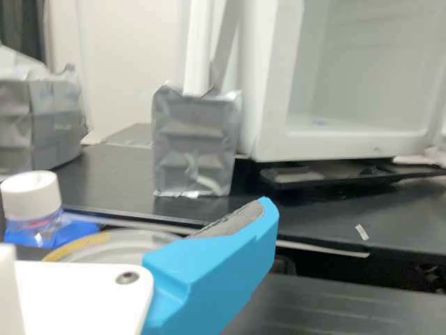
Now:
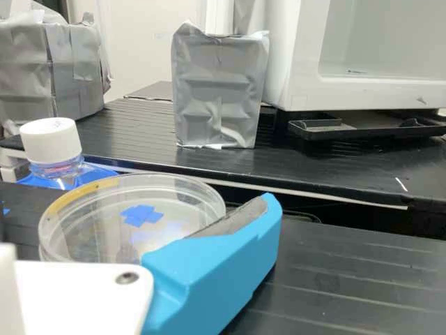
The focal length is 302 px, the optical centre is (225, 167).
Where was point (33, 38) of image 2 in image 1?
[16, 92]
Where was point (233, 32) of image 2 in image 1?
[209, 89]
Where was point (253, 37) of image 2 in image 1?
[226, 97]
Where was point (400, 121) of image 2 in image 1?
[361, 167]
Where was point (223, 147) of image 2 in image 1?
[199, 196]
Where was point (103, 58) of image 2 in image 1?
[82, 106]
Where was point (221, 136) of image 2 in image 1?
[198, 185]
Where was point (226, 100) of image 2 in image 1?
[203, 152]
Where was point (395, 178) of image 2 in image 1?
[356, 226]
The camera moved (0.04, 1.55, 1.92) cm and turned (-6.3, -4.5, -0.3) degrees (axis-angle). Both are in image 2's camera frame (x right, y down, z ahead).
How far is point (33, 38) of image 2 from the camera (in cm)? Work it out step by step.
In image 1: (16, 92)
Lens distortion: small
With the camera's turn undone = (16, 92) rotated by (6.3, 4.5, 0.3) degrees = (44, 59)
Disparity in y = 59 - 38 = 21 px
Pixels from centre = 59 - 167 = -108 px
Depth = (focal length * move down - pixels from centre * move ahead) / disparity = (302 * 1.55 - (-108) * 1.92) / 21 = (468.1 - (-207.36)) / 21 = 675.46 / 21 = 32.2 cm
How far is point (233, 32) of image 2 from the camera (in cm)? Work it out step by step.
In image 1: (209, 89)
Lens distortion: small
With the camera's turn undone = (209, 89) rotated by (6.3, 4.5, 0.3) degrees = (233, 52)
Disparity in y = 52 - 32 = 20 px
Pixels from centre = 52 - 167 = -115 px
Depth = (focal length * move down - pixels from centre * move ahead) / disparity = (302 * 1.55 - (-115) * 1.92) / 20 = (468.1 - (-220.8)) / 20 = 688.9 / 20 = 34.4 cm
